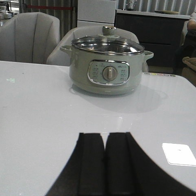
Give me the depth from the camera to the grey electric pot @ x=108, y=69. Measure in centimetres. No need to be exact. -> About 56 centimetres.
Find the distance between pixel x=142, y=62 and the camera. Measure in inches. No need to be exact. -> 25 inches.
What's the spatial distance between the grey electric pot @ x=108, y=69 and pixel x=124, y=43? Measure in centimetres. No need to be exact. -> About 13 centimetres apart.
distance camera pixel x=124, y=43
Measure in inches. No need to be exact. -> About 25 inches.
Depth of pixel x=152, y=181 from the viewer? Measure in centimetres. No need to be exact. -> 8 centimetres.
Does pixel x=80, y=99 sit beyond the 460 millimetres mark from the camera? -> Yes
